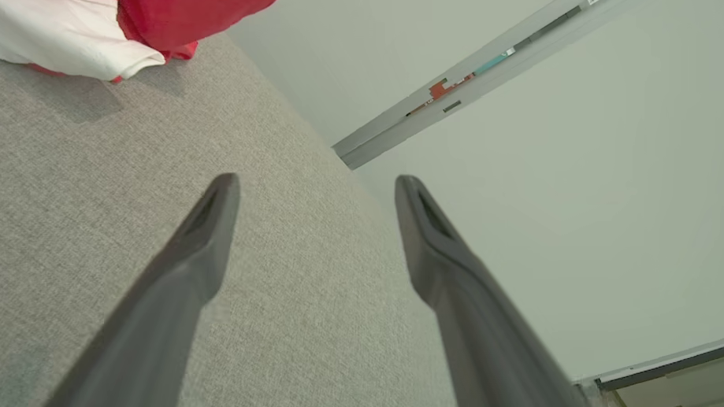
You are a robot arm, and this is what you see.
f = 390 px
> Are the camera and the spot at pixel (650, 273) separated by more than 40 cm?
yes
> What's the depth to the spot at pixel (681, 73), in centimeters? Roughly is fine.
71
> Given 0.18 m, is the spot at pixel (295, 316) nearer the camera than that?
no
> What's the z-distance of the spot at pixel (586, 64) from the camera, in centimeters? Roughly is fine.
70
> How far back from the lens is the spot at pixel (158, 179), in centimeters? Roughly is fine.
22
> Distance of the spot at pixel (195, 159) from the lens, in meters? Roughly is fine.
0.25
